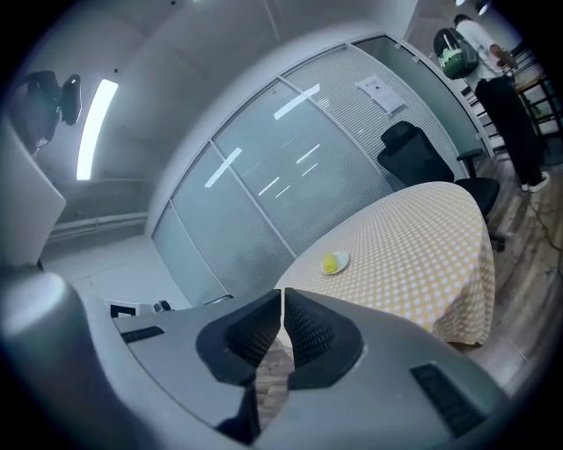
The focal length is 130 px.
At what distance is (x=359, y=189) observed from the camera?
0.98 metres

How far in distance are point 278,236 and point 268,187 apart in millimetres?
468

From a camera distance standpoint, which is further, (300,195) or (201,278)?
(201,278)

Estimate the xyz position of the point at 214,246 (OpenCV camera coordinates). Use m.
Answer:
(-0.833, 0.275, 1.496)

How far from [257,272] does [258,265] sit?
0.08m

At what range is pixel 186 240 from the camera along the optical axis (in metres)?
1.63

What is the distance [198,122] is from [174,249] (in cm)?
185.6

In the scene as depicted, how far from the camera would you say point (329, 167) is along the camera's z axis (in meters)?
1.02

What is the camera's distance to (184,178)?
4.806 feet

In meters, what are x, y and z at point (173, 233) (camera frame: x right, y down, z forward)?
(-1.665, 0.144, 1.692)

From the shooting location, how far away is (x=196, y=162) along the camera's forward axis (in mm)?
1374

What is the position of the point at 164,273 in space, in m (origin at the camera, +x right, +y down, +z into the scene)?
(-2.053, 0.863, 1.763)

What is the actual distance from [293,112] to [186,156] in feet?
4.54

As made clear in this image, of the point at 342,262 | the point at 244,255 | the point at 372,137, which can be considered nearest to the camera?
the point at 342,262

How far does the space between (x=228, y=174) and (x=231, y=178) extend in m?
0.07

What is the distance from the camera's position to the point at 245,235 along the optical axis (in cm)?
134.2

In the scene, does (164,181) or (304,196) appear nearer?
(304,196)

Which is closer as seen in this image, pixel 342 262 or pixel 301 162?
pixel 342 262

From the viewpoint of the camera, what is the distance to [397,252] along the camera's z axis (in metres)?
0.30

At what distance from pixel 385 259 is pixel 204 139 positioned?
6.223 ft

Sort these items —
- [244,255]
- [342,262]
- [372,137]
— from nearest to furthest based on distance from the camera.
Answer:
[342,262] → [372,137] → [244,255]

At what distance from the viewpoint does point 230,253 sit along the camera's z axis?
1443 mm

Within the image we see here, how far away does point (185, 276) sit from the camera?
1.77 metres
